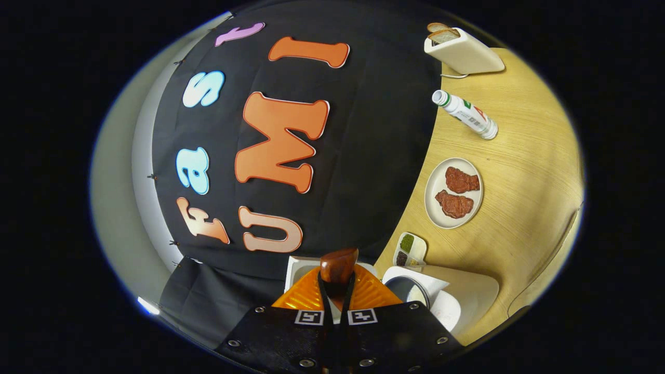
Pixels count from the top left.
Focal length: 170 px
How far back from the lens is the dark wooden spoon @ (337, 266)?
10.2 centimeters.

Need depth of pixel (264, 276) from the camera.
85.4 centimeters.

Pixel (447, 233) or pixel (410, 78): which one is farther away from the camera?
Pixel (410, 78).

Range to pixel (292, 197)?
66.1 centimeters.

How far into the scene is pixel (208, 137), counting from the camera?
51.6 centimeters.

